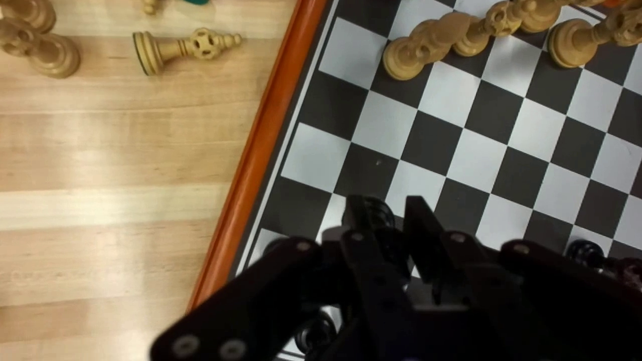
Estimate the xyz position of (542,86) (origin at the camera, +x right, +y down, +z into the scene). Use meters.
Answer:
(0.173, -0.073, 0.288)

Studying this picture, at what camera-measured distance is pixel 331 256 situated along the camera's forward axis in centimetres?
12.3

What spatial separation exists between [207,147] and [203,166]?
0.01 meters

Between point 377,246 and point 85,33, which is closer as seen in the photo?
point 377,246

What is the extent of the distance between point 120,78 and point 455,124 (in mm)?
243

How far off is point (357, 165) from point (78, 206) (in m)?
0.20

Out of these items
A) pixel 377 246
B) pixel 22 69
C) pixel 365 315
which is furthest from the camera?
pixel 22 69

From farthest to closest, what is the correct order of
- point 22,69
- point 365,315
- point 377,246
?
point 22,69
point 377,246
point 365,315

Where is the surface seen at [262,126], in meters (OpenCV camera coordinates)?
(-0.042, -0.039, 0.262)

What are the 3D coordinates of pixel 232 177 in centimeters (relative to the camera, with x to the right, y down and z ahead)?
(-6.5, -0.2, 27.0)

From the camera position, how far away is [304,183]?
26.5 cm

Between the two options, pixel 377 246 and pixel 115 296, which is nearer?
pixel 377 246

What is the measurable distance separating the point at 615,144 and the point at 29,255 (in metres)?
0.45

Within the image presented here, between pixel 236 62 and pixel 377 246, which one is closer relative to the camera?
pixel 377 246

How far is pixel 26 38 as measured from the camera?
20.3 centimetres

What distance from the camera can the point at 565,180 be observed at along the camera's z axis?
11.65 inches

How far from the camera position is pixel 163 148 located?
261 millimetres

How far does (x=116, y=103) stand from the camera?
0.26 meters

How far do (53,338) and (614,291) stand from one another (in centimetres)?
32.1

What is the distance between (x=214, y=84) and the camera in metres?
0.27

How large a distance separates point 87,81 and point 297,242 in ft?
0.72

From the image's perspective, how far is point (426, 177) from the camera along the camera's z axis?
0.913ft

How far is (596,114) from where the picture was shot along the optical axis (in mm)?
297
